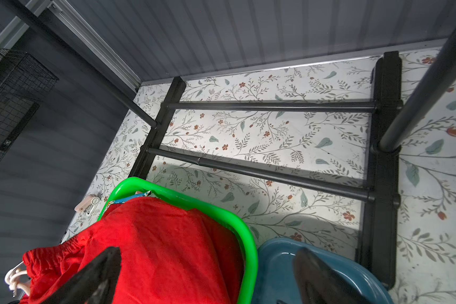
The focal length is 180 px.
Prompt: What's the vertical misalignment between the gripper heading and the blue tray at (276, 269), seen in the wrist cam? Give it in millimeters.
Response: 212 mm down.

Prompt: My fingers need to get to the green basket at (248, 261). Left or right, up or down, forward or back, by how much each? Give it in millimeters.
Response: 54 mm right; 148 mm down; 100 mm forward.

Prompt: If the gripper were to line up with the blue tray at (276, 269), would it shift left or right?
Response: Right.

Prompt: How much more must the gripper move forward for its fingers to be level with the blue tray at (276, 269)? Give it in millimeters.
Response: Approximately 132 mm.

